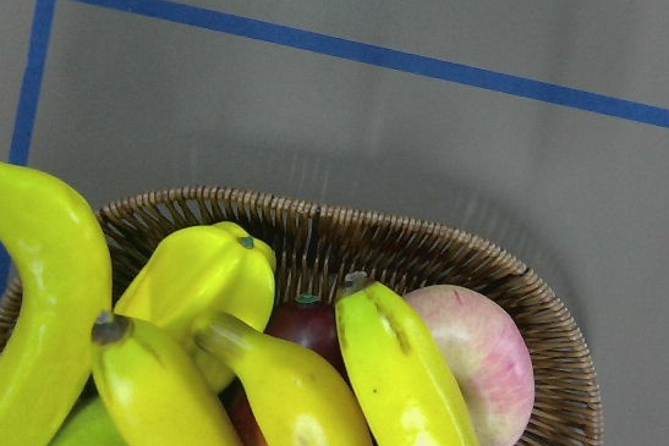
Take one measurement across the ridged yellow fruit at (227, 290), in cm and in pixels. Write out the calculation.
Physical size ≈ 5.9 cm
Opposite edges: (152, 258), (271, 309)
Size in pixels = √((271 - 152)² + (309 - 258)²) = 129 px
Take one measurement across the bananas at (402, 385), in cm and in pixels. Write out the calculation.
Physical size ≈ 3.8 cm
Opposite edges: (360, 404), (448, 365)
Size in pixels = √((448 - 360)² + (404 - 365)²) = 96 px
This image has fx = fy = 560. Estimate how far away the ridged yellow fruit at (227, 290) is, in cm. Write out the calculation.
Distance from the camera = focal length × physical size / size in pixels = 560 × 5.9 / 129 = 25.6 cm
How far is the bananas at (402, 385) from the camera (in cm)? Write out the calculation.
Distance from the camera = focal length × physical size / size in pixels = 560 × 3.8 / 96 = 22.2 cm
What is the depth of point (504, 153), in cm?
31.5
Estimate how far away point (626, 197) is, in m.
0.319
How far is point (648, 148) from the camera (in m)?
0.317
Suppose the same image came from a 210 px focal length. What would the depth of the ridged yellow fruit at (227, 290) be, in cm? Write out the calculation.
Distance from the camera = focal length × physical size / size in pixels = 210 × 5.9 / 129 = 9.6 cm
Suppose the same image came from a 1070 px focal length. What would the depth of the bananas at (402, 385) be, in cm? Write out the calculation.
Distance from the camera = focal length × physical size / size in pixels = 1070 × 3.8 / 96 = 42.4 cm
